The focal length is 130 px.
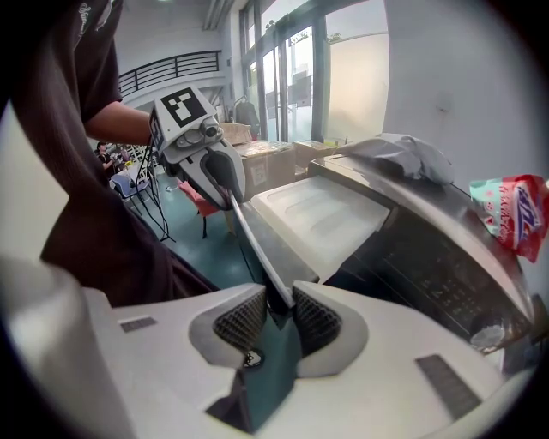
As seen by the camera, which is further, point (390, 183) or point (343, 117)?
point (343, 117)

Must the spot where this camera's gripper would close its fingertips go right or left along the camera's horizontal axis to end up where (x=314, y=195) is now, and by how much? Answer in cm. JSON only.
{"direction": "right", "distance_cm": 7.1}

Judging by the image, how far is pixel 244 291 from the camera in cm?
8.0

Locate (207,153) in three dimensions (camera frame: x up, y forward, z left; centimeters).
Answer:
(10.2, 17.6, 11.3)

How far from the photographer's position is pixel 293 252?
12.8 centimetres

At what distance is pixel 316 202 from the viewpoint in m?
0.214

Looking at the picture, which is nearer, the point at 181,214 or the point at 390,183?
the point at 390,183

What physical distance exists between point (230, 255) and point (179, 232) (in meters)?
0.760

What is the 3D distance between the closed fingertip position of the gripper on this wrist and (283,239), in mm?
44

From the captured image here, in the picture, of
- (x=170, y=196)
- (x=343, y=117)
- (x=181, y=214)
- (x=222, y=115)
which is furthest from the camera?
(x=222, y=115)

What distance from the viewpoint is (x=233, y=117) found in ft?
7.135

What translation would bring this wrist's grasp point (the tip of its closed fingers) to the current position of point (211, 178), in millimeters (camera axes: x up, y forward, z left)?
(113, 74, 97)

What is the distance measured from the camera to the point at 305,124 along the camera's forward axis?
62.43 inches

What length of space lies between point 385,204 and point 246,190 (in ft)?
1.788

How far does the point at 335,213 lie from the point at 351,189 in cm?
7.3

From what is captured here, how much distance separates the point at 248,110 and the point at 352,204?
287.4cm

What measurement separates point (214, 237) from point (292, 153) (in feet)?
3.392

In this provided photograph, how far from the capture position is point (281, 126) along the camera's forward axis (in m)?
1.947

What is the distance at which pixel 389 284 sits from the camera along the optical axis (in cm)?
17.8

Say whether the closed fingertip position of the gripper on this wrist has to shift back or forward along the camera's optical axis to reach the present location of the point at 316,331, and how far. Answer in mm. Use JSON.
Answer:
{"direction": "back", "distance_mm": 42}

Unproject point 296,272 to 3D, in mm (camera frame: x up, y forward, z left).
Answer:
(-51, 116, -16)

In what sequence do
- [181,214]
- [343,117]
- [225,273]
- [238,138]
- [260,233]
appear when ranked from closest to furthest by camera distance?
1. [260,233]
2. [238,138]
3. [225,273]
4. [343,117]
5. [181,214]

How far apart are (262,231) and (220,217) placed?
142.4 cm

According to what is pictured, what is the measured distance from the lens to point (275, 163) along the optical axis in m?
0.643

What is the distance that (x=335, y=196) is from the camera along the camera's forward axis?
0.724 ft

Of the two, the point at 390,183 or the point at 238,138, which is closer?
the point at 390,183

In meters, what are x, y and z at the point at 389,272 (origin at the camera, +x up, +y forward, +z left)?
(-0.095, 0.175, -0.194)
